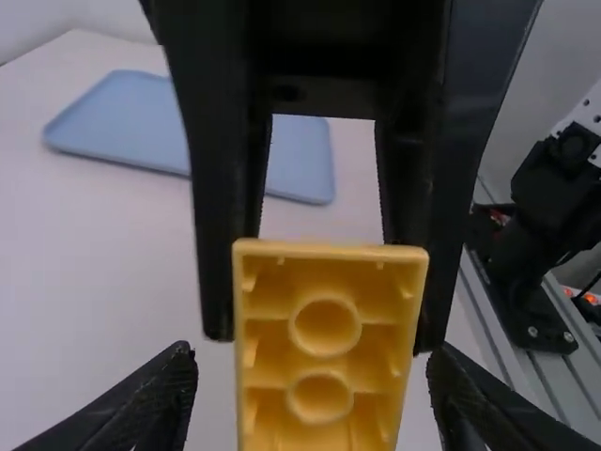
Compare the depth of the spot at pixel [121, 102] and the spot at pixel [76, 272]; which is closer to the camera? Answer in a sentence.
Comparing the spot at pixel [121, 102] with the spot at pixel [76, 272], the nearer to the camera is the spot at pixel [76, 272].
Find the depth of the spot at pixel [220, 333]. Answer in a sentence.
The z-distance from the camera to the spot at pixel [220, 333] is 6.5 cm.
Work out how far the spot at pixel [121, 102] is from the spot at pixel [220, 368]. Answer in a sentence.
Going straight from the spot at pixel [121, 102] to the spot at pixel [220, 368] covers 46.1 cm.
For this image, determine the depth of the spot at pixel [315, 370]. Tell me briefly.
The spot at pixel [315, 370] sits 6.8 cm from the camera.
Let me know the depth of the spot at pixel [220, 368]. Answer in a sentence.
The picture puts the spot at pixel [220, 368] at a depth of 30.0 cm.
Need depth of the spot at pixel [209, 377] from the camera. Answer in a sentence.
Relative to the camera, the spot at pixel [209, 377] sits at a depth of 29.3 cm.
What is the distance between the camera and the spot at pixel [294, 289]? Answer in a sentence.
The camera sees the spot at pixel [294, 289] at a depth of 6.4 cm.
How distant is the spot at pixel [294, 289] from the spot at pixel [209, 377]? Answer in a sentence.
In the real scene, the spot at pixel [209, 377] and the spot at pixel [294, 289] are separated by 26.5 cm, point to point.
